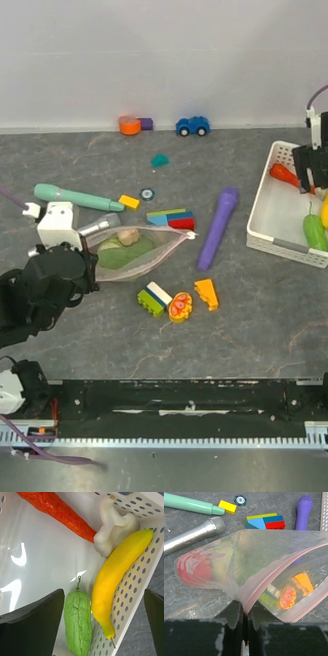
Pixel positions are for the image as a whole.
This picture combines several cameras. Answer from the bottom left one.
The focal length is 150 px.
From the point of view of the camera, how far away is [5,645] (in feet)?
0.222

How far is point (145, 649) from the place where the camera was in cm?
31.5

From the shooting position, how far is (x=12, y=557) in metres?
0.234

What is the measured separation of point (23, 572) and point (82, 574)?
0.090m

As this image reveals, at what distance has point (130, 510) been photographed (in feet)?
0.661

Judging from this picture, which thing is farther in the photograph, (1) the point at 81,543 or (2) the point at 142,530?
(1) the point at 81,543

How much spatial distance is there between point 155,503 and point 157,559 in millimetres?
66

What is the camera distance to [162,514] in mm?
171

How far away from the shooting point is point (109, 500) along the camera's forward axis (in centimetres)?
19.1

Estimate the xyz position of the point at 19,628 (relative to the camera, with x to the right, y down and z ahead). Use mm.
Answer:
(-30, 27, 77)

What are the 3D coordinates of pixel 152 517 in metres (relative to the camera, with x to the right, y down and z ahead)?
(0.096, -0.077, 0.190)

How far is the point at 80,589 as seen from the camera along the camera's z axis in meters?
0.258

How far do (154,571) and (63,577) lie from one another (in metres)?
0.173

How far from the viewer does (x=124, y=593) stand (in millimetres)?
220

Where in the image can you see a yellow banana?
(115, 574)

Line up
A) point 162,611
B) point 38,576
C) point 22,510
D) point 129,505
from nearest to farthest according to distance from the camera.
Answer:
1. point 162,611
2. point 129,505
3. point 22,510
4. point 38,576

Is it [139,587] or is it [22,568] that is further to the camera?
[22,568]

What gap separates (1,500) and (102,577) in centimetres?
16.3
